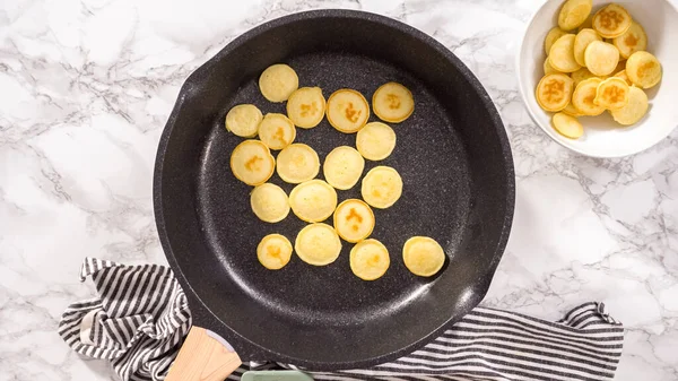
What's the camera depth reading for the nonstick frying pan seen at column 428, row 204? [cm] Round it. Answer in JSON.

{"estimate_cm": 87}

Give me the depth of the frying pan rim seen at column 420, row 40. [cm] Round it. Answer in JSON.

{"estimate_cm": 81}

Camera-to-mini pancake seen at column 313, row 200 range? [cm] Round it. Answer in JSON.

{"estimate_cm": 86}

Is the point at column 502, row 15 less than 50 centimetres out from the lens? Answer in JSON.

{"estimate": false}

How far does the nonstick frying pan seen at column 428, row 204 sit from the mini pancake seen at column 313, row 200? [cm] Round it. Answer in JSON.

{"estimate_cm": 10}

Depth reading at the point at column 320, row 161? [cm] Round it. Answer in JSON.

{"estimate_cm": 87}

